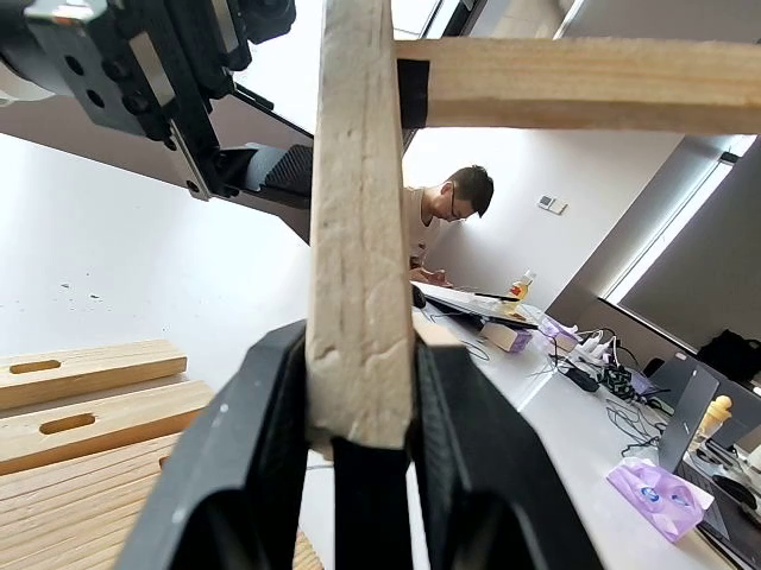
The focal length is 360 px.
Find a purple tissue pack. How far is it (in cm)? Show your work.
Location: (667, 499)
Edge pixels: (639, 512), (674, 476)
Apparent span = √((674 - 639)² + (512 - 476)²) = 50 px
Actual span ≈ 7.9 cm
Depth = focal length × actual span / apparent span = 360 × 7.9 / 50 = 56.9 cm
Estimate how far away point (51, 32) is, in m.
0.10
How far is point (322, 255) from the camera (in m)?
0.09
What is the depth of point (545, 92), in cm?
12.9
